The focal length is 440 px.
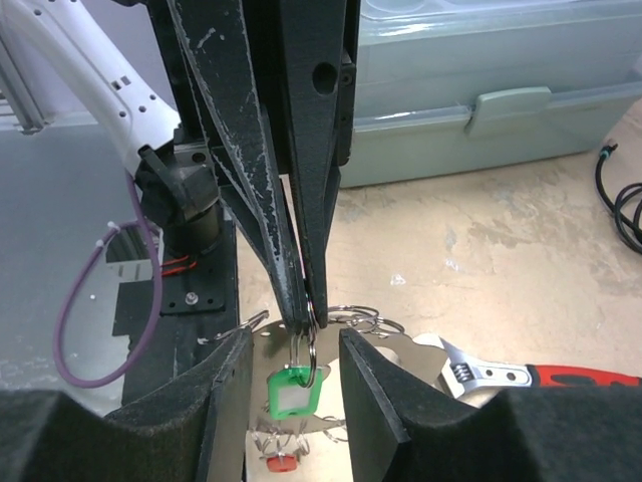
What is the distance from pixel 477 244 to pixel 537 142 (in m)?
0.176

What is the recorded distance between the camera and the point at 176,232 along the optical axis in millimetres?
461

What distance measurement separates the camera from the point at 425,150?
551mm

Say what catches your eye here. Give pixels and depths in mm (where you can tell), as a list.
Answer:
- keyring [360, 319]
- red-headed key [276, 463]: 371 mm
- green-headed key [297, 389]: 161 mm

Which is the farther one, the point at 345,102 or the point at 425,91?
the point at 425,91

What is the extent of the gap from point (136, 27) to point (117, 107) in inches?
11.23

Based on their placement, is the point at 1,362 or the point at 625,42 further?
the point at 625,42

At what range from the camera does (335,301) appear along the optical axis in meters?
0.477

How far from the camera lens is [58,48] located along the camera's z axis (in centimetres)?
37.4

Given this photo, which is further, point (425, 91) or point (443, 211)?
point (443, 211)

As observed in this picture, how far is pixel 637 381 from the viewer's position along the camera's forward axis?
42.1 cm

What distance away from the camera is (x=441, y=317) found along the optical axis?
0.469m

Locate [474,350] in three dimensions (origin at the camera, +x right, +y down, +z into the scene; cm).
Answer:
(15.6, 11.2, 44.6)

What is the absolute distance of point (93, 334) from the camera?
43.6 cm

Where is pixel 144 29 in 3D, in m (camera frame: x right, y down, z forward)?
(-0.248, -0.297, 0.602)

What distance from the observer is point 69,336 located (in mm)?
434

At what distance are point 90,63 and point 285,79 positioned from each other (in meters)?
0.333

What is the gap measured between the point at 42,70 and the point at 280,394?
0.664 meters
